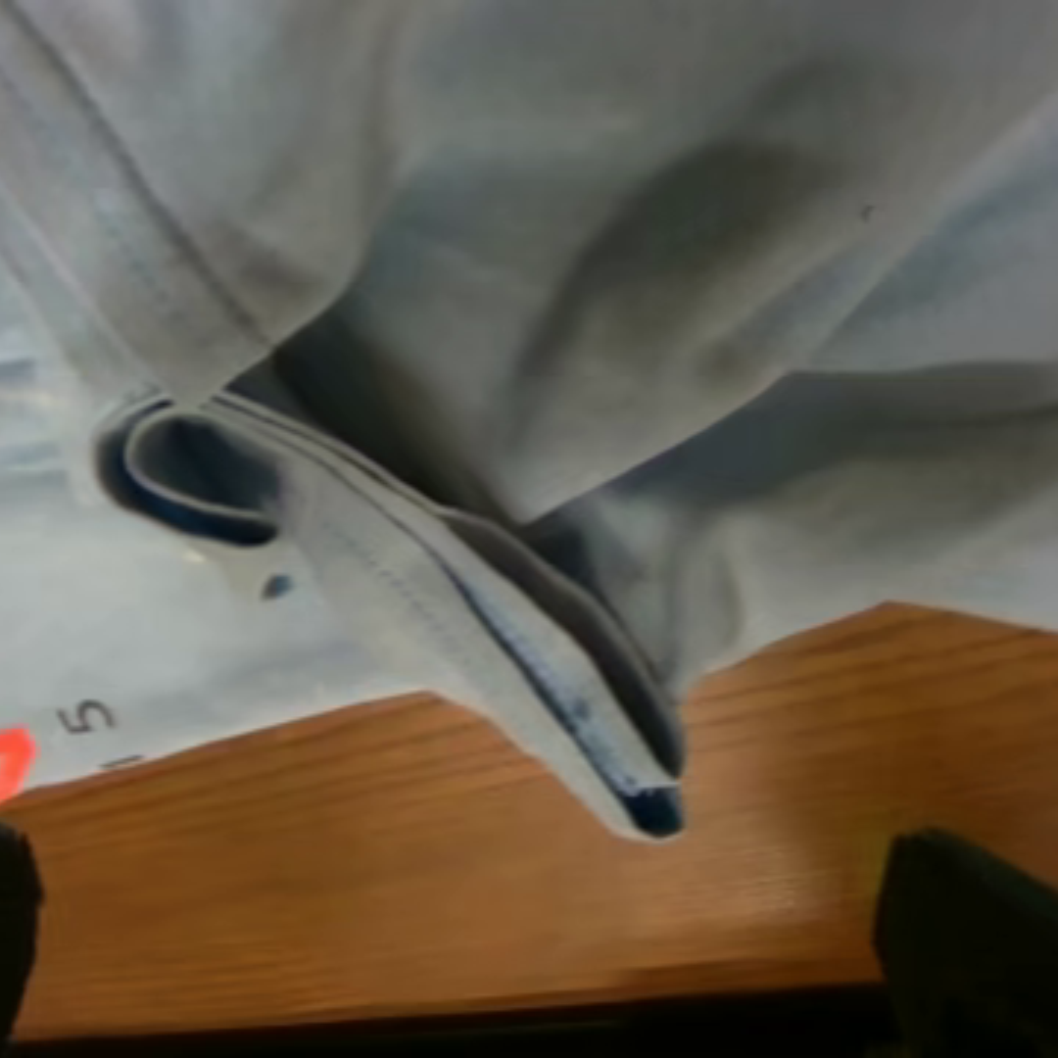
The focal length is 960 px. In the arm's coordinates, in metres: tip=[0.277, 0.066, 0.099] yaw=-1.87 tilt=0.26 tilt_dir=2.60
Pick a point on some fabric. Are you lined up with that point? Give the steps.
Fabric: pixel (180, 371)
Going straight down, the gripper lands at: (489, 421)
Gap right in the picture ≈ -0.046 m
Gap up in the picture ≈ 0.015 m
Picture right, in the arm's axes = (cos(yaw), sin(yaw)) = (cos(-1.87), sin(-1.87)) = (-0.295, -0.956)
Picture up, in the arm's axes = (-sin(yaw), cos(yaw)) = (0.956, -0.295)
Move = gap right × picture right + gap up × picture up = -0.046 × (-0.295, -0.956) + 0.015 × (0.956, -0.295) = (0.028, 0.040) m
New position = tip + move = (0.277, 0.066) + (0.028, 0.040) = (0.305, 0.106) m
Length of the move = √(0.028² + 0.040²) = 0.049 m
Lined up (within 0.02 m)? 0.049 ≥ 0.02, so no
